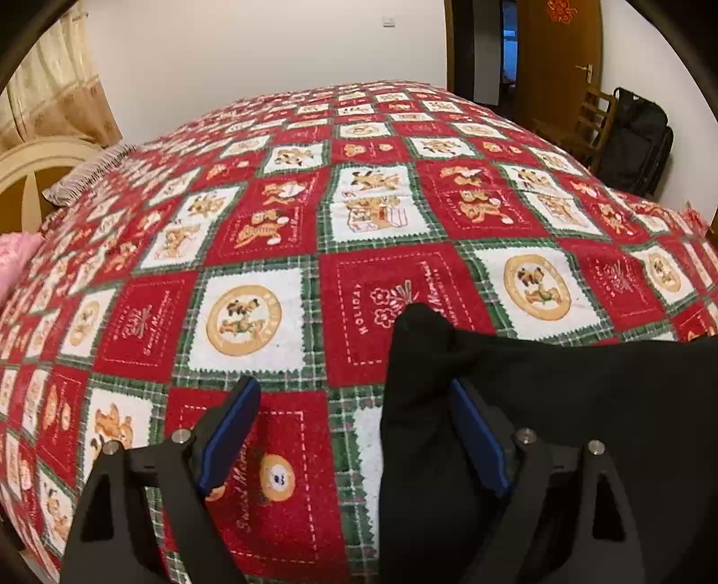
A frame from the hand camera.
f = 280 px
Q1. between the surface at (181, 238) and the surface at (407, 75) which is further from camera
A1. the surface at (407, 75)

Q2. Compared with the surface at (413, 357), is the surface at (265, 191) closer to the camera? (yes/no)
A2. no

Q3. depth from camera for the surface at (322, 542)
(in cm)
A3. 8.5 cm

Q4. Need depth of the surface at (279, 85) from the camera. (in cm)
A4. 143.0 cm

